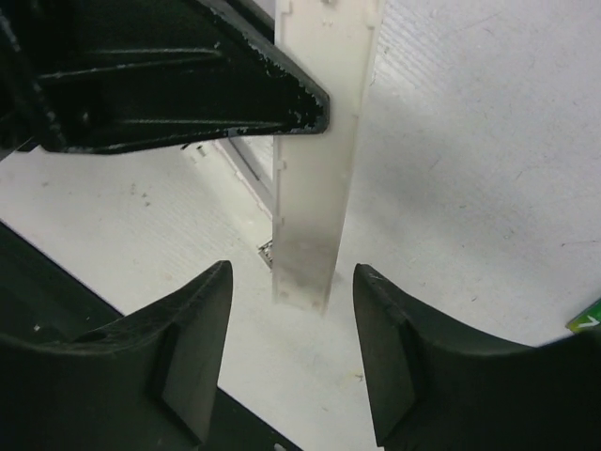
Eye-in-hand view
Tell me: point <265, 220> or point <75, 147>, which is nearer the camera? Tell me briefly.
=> Point <265, 220> and point <75, 147> differ in depth, and the closer of them is point <75, 147>.
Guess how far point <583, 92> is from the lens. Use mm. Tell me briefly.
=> In this image, the depth of point <583, 92> is roughly 217 mm.
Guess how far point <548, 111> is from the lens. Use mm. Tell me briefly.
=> Point <548, 111> has a depth from the camera of 224 mm.
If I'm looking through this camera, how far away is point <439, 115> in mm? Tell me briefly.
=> From the viewpoint of this photo, point <439, 115> is 238 mm away.
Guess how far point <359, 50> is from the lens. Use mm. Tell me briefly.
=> The camera is separated from point <359, 50> by 101 mm.
